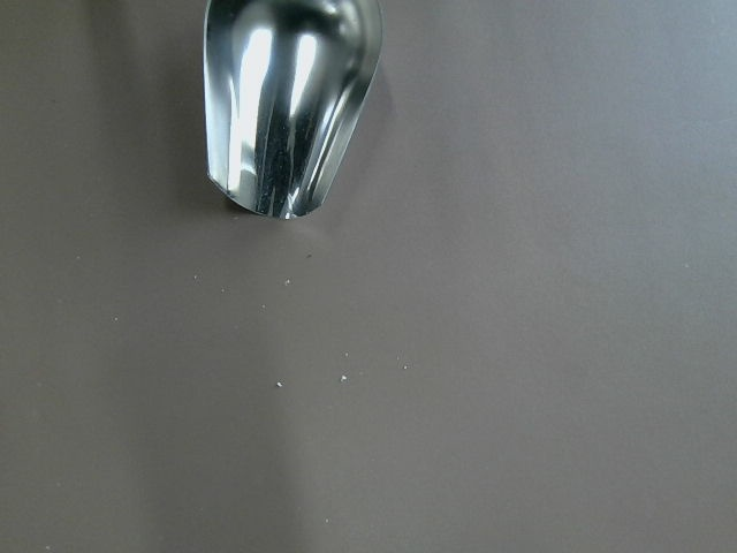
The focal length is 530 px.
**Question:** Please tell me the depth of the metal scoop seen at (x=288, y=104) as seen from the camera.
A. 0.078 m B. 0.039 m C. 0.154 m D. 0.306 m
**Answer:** D

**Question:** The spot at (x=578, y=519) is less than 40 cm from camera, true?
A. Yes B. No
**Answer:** A

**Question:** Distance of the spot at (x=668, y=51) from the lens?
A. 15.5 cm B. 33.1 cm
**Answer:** B

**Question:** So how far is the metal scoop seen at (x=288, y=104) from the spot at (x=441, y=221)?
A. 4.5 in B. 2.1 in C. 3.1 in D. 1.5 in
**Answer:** A

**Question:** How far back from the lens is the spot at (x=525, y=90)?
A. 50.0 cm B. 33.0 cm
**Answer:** B

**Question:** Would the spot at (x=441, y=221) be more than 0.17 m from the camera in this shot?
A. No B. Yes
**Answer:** B

